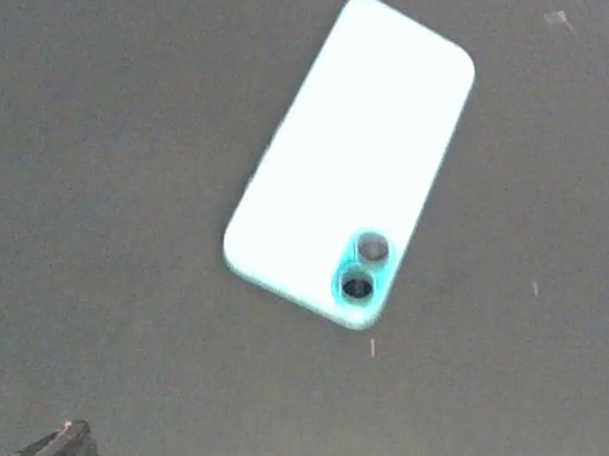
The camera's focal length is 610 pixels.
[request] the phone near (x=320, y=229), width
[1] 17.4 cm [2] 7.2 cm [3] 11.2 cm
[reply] 2
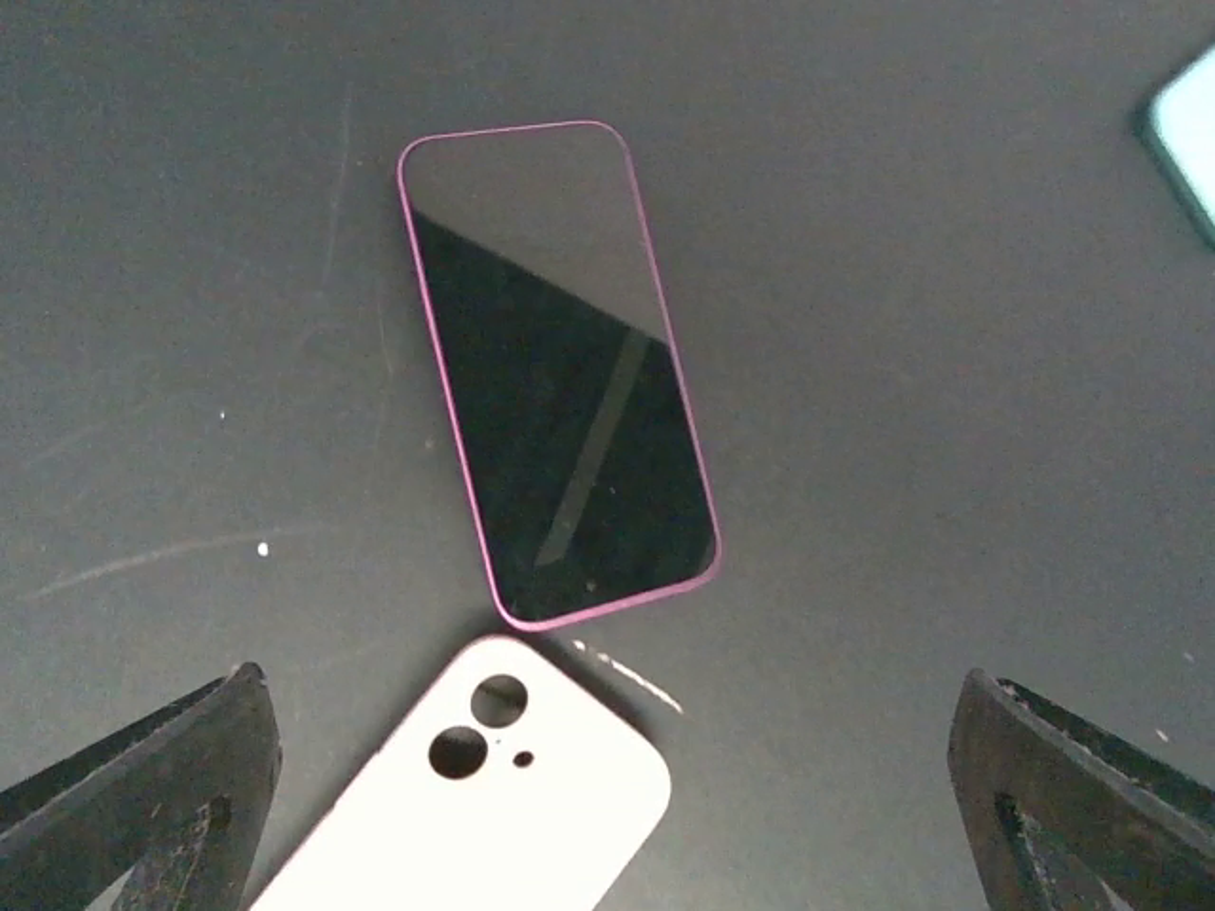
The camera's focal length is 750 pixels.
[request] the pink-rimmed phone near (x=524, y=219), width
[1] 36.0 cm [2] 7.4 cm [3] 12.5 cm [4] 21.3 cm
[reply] 2
